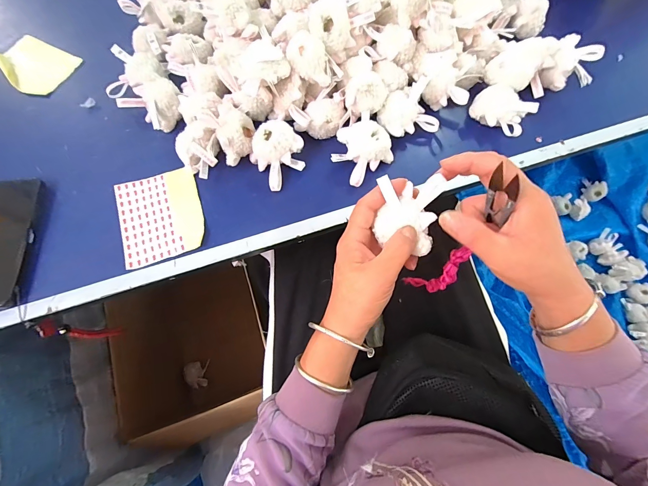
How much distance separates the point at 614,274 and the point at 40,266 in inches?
49.40

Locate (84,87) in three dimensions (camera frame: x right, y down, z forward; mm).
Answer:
(-358, -232, 459)

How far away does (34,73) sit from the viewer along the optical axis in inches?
18.43

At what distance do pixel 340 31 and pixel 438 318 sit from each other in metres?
0.407

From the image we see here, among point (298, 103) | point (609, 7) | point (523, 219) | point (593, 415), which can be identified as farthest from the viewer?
point (609, 7)

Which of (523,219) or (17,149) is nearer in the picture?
(523,219)

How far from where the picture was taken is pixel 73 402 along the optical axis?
1.538 feet

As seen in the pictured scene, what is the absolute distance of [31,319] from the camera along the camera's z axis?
0.352m

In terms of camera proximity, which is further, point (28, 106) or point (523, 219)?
point (28, 106)

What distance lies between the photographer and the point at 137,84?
41.9 cm

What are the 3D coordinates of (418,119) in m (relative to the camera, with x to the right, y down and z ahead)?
(0.126, -0.165, 0.410)

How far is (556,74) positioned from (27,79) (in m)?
0.764

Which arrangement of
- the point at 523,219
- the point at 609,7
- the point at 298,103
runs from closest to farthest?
the point at 523,219, the point at 298,103, the point at 609,7

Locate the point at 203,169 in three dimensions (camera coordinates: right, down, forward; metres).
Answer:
(-0.153, -0.093, 0.391)

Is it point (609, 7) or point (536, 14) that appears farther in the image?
point (609, 7)

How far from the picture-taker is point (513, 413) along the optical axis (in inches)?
12.35

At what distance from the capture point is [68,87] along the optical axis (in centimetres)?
46.5

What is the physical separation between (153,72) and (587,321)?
565 millimetres

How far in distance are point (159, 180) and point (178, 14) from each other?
26.6 cm

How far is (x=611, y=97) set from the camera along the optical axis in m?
0.445

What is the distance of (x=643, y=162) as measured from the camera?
952mm

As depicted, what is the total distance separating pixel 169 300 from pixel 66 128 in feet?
1.512

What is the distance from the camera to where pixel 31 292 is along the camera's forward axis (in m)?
0.357
